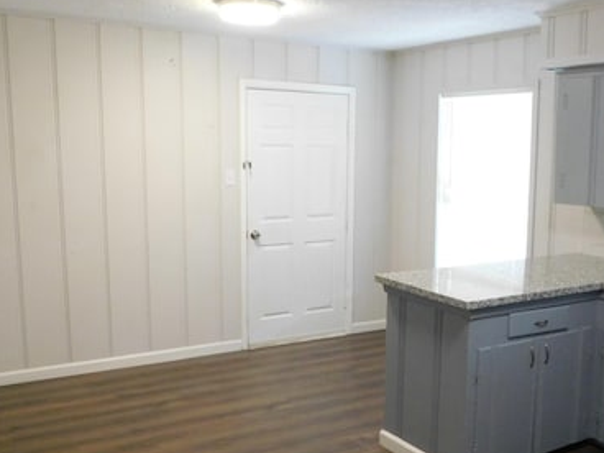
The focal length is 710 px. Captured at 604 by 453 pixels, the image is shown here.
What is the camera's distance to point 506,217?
518 centimetres

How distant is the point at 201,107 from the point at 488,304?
2940 millimetres

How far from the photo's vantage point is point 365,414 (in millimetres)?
4205

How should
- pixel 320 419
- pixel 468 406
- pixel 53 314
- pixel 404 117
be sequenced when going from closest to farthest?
pixel 468 406 < pixel 320 419 < pixel 53 314 < pixel 404 117

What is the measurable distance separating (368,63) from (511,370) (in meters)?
3.39

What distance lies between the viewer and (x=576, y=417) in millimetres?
3573

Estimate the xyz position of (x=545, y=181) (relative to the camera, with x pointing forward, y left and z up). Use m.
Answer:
(4.43, -1.55, 0.29)

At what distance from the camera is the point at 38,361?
493 centimetres

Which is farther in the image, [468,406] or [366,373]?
[366,373]

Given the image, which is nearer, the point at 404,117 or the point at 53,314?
the point at 53,314

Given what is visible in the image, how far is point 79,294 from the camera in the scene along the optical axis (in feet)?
16.5

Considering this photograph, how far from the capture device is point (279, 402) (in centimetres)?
443

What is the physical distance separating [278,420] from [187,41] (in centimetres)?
276

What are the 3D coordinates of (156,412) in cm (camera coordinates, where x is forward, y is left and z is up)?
(429, 86, -111)

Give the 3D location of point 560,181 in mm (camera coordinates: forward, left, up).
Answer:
(4031, -1496, 262)

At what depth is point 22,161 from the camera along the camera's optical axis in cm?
480

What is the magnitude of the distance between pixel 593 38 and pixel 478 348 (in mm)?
1981

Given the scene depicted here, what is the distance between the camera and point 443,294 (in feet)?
10.6

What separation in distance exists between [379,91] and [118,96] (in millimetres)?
2179

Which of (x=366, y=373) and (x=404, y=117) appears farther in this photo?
(x=404, y=117)

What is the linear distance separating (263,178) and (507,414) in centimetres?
289

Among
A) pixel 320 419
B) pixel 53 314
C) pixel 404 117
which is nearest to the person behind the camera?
pixel 320 419

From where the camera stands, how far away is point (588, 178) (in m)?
3.87
